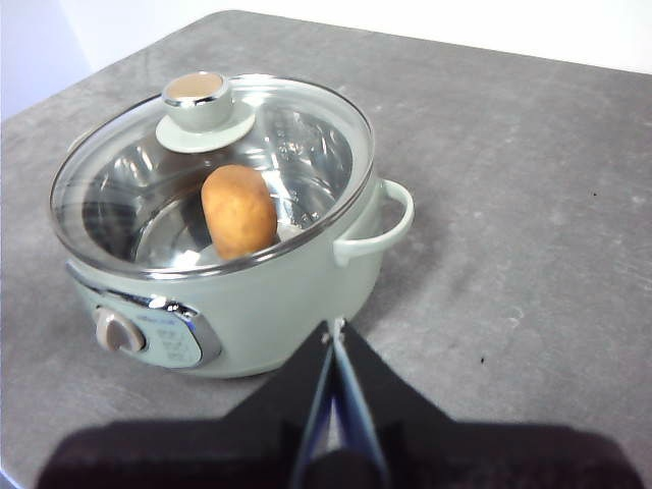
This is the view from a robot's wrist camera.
(1) Which side of the lid needs a block so the orange-brown potato can't slide sideways into it, right or left, from the camera's view?
Solution: Right.
(2) In a copy of this image mirrored top-to-bottom, is the lid to the left or right of the orange-brown potato?
Solution: Left.
